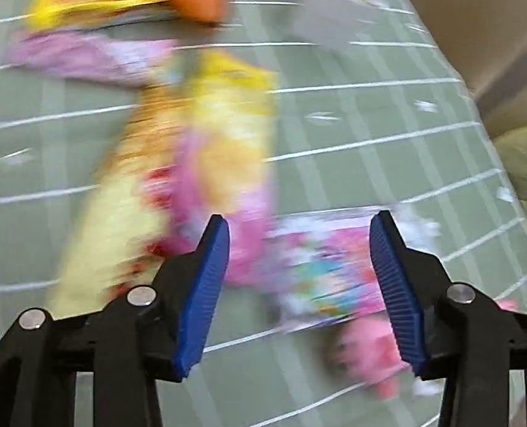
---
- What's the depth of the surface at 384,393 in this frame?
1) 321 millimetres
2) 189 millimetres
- 2
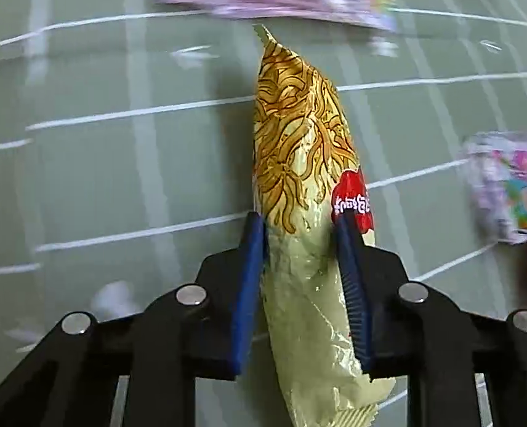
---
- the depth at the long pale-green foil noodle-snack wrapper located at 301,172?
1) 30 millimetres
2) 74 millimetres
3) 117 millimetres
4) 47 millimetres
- 3
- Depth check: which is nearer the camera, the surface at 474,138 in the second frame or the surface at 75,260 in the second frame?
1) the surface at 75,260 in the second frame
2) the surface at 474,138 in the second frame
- 1
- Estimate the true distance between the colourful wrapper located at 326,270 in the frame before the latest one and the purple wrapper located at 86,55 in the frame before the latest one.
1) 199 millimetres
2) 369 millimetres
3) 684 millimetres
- 1
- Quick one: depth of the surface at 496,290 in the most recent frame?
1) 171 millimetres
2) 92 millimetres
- 1
